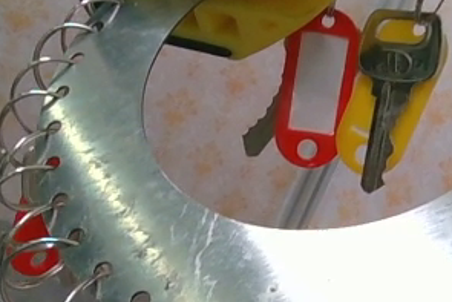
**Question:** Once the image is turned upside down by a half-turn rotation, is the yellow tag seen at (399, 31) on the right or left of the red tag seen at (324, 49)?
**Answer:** Left.

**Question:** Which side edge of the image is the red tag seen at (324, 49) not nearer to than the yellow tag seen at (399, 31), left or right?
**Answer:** Right.

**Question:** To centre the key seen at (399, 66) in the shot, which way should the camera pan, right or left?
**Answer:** Right.

